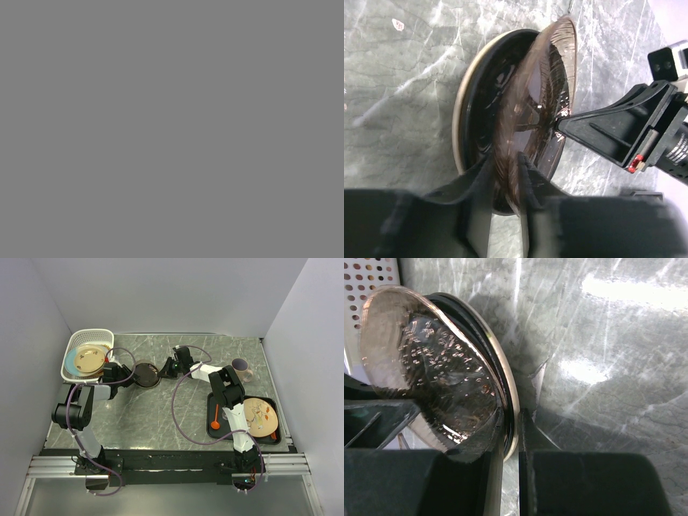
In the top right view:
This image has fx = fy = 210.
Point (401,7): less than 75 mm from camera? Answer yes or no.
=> No.
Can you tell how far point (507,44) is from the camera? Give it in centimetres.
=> Roughly 16.3 cm.
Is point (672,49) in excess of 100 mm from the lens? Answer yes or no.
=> Yes.
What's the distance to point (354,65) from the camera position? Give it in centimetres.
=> Roughly 11.7 cm.
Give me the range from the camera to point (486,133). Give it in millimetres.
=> Roughly 156 mm.
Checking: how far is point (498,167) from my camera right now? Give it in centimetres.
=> Roughly 15.5 cm.
